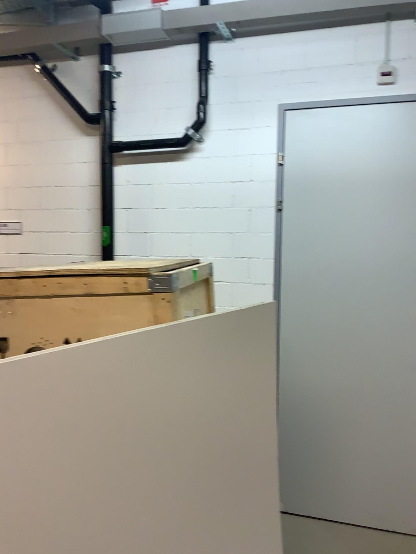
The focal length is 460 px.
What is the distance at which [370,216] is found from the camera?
8.07ft

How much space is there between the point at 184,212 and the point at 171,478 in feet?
6.14

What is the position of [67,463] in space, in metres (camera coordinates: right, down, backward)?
(-0.27, 0.37, -0.88)

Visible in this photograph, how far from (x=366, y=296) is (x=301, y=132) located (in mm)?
969

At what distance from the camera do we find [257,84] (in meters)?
2.61

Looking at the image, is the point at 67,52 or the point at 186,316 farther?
the point at 67,52

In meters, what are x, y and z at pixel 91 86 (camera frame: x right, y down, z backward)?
(-0.74, -1.17, -2.92)

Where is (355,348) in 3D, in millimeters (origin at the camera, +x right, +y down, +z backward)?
(811, 425, -2520)

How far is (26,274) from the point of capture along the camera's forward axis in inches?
49.2

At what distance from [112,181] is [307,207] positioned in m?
1.22

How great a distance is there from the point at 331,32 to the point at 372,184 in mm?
850

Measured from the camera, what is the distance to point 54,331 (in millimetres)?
1246

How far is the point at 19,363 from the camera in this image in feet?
2.64

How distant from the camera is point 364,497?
255 centimetres

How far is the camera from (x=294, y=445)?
2.65 meters

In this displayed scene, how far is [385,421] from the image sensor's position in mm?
2494

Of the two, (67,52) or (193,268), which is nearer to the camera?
(193,268)

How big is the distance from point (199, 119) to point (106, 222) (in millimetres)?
854

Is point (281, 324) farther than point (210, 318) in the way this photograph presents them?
Yes

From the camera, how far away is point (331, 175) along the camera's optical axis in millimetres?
2506

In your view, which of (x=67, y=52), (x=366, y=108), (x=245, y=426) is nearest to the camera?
(x=245, y=426)

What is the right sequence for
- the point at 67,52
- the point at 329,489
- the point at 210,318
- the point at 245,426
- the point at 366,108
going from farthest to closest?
1. the point at 67,52
2. the point at 329,489
3. the point at 366,108
4. the point at 245,426
5. the point at 210,318

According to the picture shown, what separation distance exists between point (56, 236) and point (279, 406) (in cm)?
178
